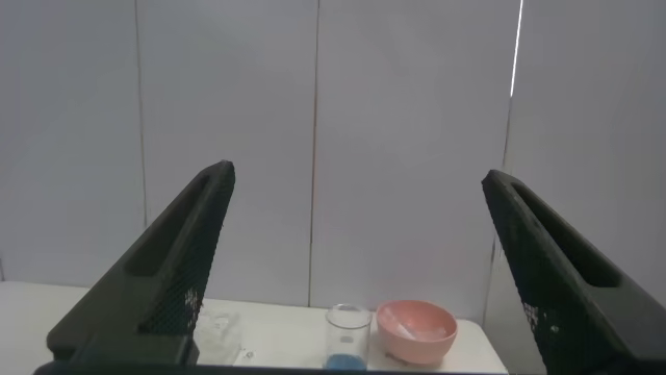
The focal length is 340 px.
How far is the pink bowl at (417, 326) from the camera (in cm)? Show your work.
True size ≈ 14.2 cm
Opposite edges: (379, 332), (456, 332)
Size in pixels = 456 − 379 = 77 px
Distance from the camera = focal length × true size ÷ size in pixels = 340 × 14.2 ÷ 77 = 62.7 cm
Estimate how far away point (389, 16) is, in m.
0.675
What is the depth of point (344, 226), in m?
0.756
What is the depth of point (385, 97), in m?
0.701
